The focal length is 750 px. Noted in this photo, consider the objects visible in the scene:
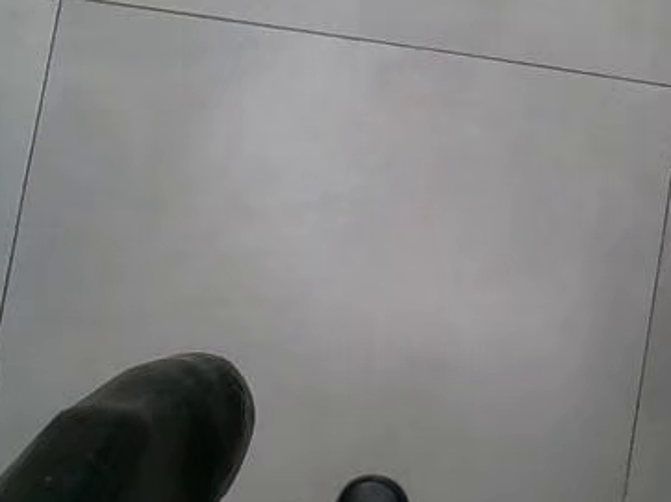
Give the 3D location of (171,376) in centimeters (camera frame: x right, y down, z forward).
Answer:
(-2.0, 1.5, 9.3)

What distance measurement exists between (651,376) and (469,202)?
218 mm

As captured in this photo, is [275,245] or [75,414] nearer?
[75,414]

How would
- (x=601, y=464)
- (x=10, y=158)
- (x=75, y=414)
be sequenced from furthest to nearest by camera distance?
(x=10, y=158) → (x=601, y=464) → (x=75, y=414)

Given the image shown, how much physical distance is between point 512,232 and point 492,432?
0.174 meters

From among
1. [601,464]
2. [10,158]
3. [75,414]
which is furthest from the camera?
[10,158]

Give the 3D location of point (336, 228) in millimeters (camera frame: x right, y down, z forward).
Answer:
(2, -19, 662)

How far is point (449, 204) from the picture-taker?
648 millimetres

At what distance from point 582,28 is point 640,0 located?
5.5 centimetres

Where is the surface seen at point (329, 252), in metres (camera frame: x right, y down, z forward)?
(-0.005, 0.002, 0.661)

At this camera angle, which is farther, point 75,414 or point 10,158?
point 10,158

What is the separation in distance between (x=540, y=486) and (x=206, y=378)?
0.585m

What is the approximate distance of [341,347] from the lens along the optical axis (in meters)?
0.652

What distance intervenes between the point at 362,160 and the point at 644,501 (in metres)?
0.382

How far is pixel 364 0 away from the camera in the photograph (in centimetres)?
66.8

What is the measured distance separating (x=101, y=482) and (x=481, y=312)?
1.938 ft

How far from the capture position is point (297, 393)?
653 millimetres

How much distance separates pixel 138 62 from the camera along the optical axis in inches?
27.38

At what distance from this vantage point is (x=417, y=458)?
634 mm

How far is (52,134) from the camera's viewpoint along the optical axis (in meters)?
0.703

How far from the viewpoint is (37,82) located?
70.8 cm

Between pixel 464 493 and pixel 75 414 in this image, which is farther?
pixel 464 493

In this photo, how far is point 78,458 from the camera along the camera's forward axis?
2.74 inches
